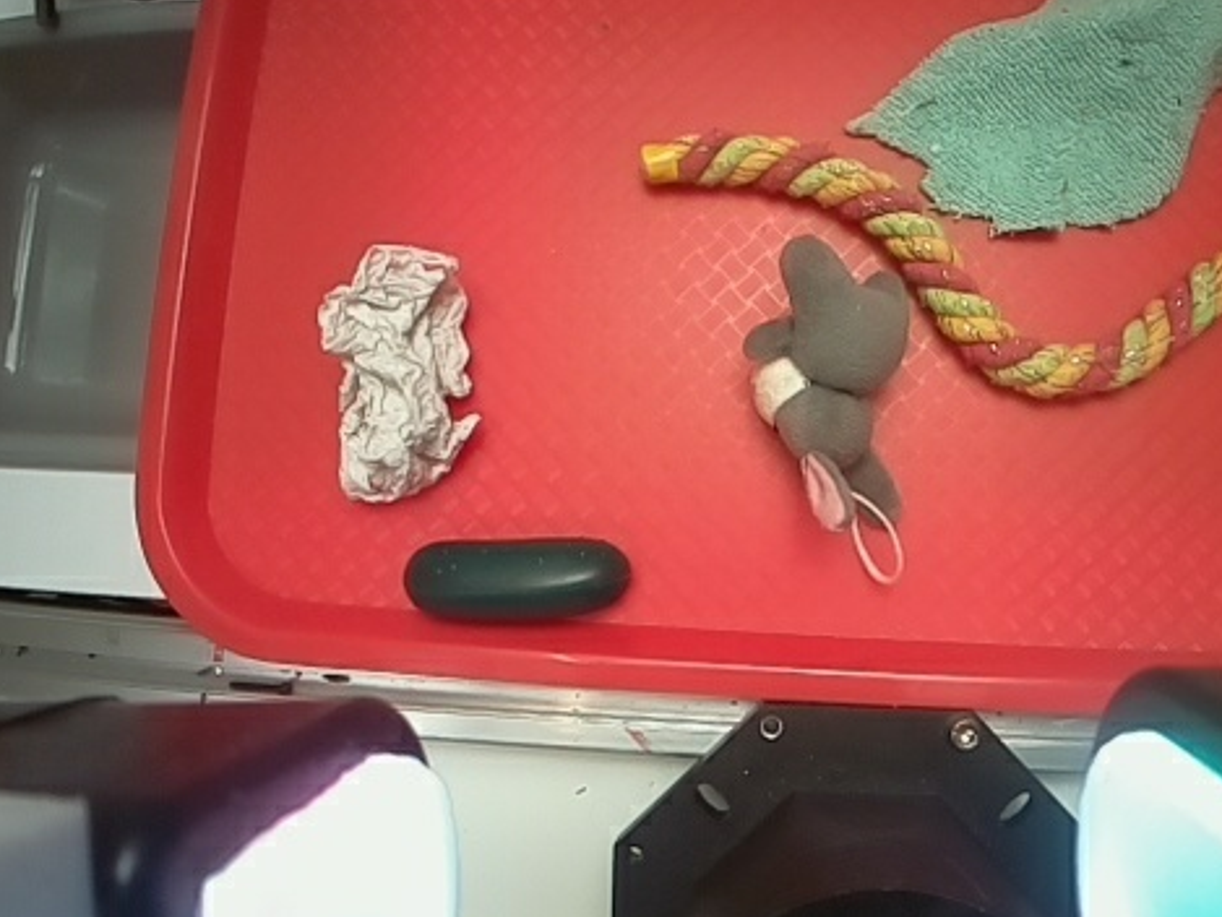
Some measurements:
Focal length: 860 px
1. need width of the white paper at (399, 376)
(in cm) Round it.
Around 4 cm.
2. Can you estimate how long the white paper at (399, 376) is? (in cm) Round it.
Around 8 cm.
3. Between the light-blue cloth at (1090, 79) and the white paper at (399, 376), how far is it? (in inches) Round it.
Around 10 in.
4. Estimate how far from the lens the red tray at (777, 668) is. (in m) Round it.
Around 0.27 m.
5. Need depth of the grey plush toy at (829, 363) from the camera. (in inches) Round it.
Around 10 in.
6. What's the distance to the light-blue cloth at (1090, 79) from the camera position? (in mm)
Around 286 mm.
